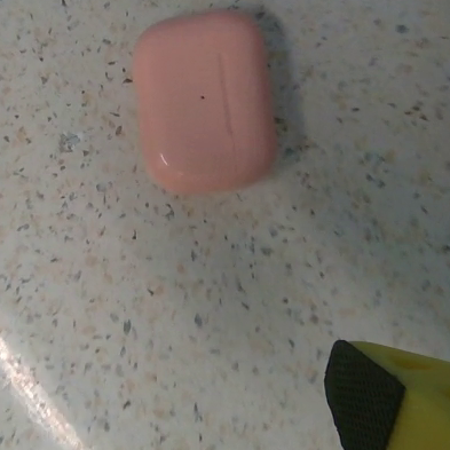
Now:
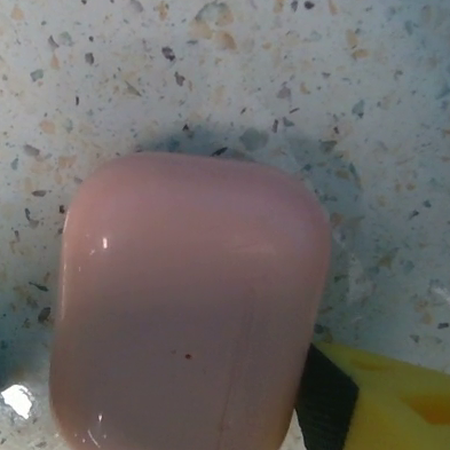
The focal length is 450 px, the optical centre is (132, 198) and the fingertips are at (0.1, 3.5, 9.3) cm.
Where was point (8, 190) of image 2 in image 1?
[96, 64]
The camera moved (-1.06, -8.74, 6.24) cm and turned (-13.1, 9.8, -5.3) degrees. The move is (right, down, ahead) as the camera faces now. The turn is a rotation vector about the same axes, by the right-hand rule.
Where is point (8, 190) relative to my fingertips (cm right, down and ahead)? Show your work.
Match in image 1: (96, 64)
Lens distortion: small
Without the rotation = (96, 64) rotated by (13.1, -9.8, 5.3) degrees = (28, -72)
Parallax in y = -72 - 190 = -262 px
Pixels from centre = -72 - 198 = -270 px
Depth = (focal length * move down - pixels from centre * move ahead) / parallax = (450 * (-8.74) - (-270) * 6.24) / (-262) = (-3933 - (-1684.8)) / (-262) = -2248.2 / (-262) = 8.6 cm
Right of the camera = (x - centre x) * depth / focal length = (8 - 132) * 8.6 / 450 = -2.4 cm
Down from the camera = (y - centre y) * depth / focal length = (190 - 198) * 8.6 / 450 = -0.2 cm
From the fingertips = (right, down, depth) - fingertips = (-2.4, -0.2, 8.6) - (0.1, 3.5, 9.3) = (-2.5, -3.7, -0.7) cm
Between the fingers? no
